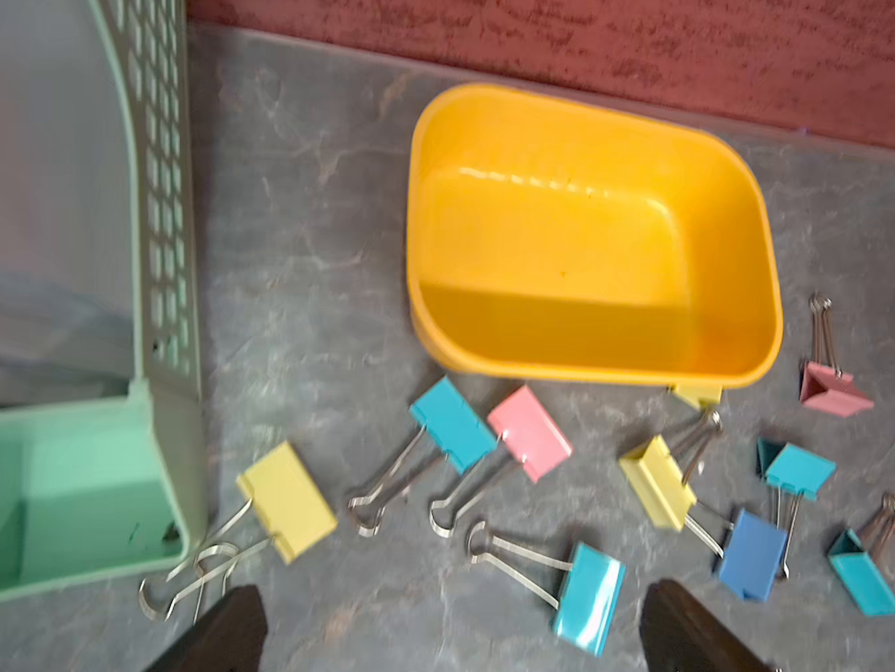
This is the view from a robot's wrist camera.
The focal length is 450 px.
side offset the teal clip seen at x=587, y=601 = right 8.0 centimeters
the teal clip seen at x=587, y=601 distance to camera = 26.9 centimeters
